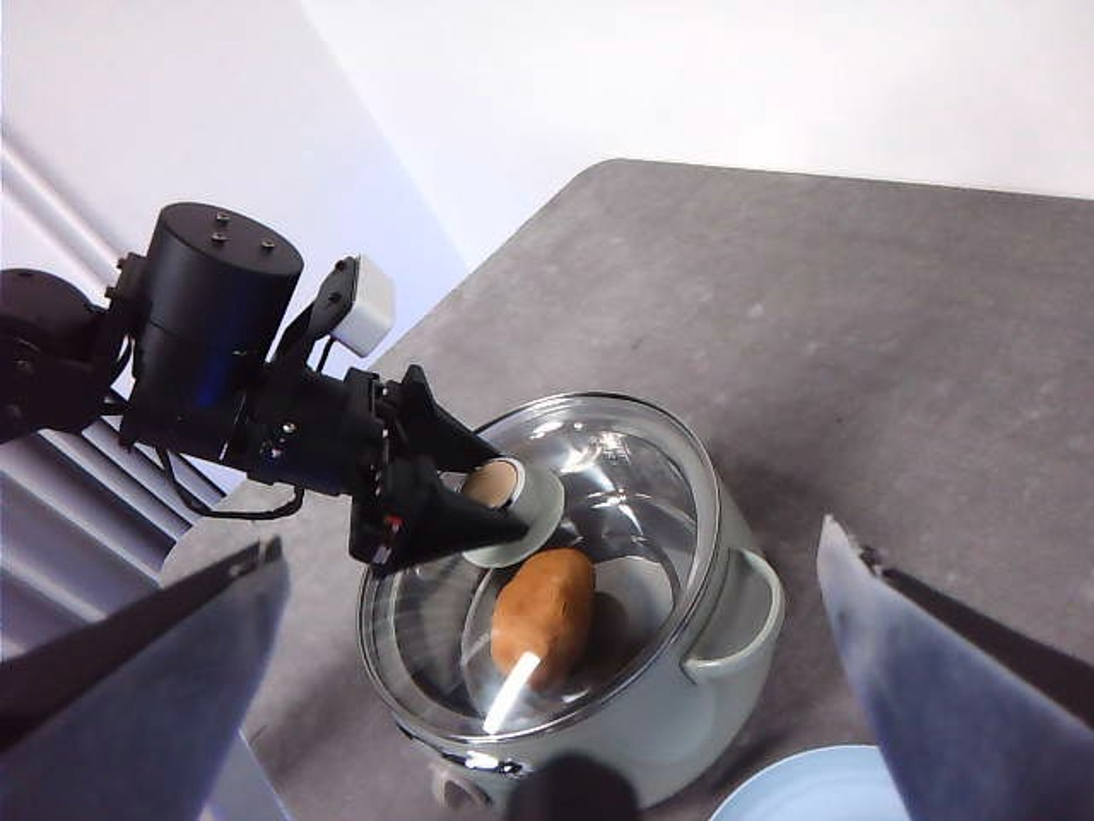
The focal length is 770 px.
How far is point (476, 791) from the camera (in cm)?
42.9
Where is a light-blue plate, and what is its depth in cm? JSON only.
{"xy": [829, 782], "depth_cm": 42.4}
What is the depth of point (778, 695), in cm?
48.3
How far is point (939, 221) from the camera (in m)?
0.703
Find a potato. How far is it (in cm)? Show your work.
Location: (544, 606)
Edges: (494, 607), (588, 626)
Size in the image = sqrt((588 - 494)^2 + (626 - 607)^2) = 96 px
Real size ≈ 6.0 cm
Depth = focal length * real size / size in the image = 770 * 6.0 / 96 = 48.1 cm
